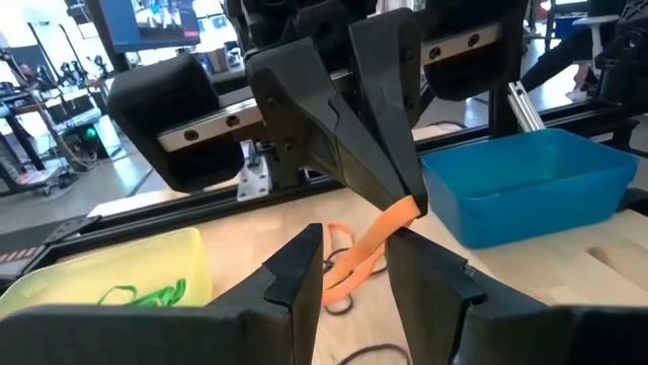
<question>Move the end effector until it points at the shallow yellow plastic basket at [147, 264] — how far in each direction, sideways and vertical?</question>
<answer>Left 8.4 inches and down 6.0 inches</answer>
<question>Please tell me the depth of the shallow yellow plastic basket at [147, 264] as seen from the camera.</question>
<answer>Approximately 14.4 inches</answer>
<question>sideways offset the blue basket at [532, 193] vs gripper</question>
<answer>Right 7.2 inches</answer>
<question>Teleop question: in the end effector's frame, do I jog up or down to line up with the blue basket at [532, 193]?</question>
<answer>Down</answer>
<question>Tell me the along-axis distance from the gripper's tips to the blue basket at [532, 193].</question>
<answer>Approximately 7.5 inches</answer>
